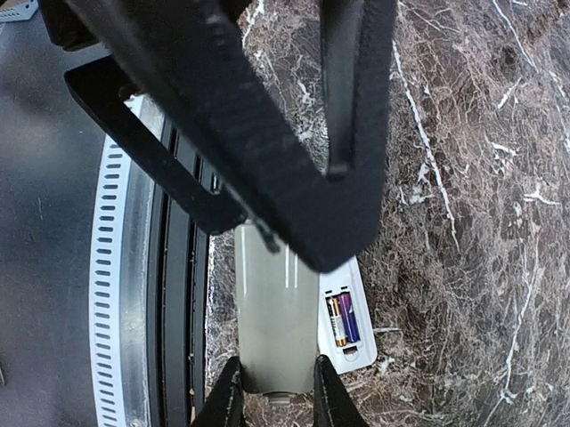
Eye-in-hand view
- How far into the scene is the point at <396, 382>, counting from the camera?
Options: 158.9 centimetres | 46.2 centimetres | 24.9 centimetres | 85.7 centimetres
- 24.9 centimetres
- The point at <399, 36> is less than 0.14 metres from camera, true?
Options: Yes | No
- No
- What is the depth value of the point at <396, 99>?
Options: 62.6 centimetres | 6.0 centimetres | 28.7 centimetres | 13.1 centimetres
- 28.7 centimetres
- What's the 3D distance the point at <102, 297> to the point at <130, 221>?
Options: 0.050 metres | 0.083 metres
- 0.083 metres
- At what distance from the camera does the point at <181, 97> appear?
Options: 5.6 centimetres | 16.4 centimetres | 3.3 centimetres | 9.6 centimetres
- 3.3 centimetres
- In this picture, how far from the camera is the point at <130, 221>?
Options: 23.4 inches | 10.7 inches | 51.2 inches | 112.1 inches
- 10.7 inches
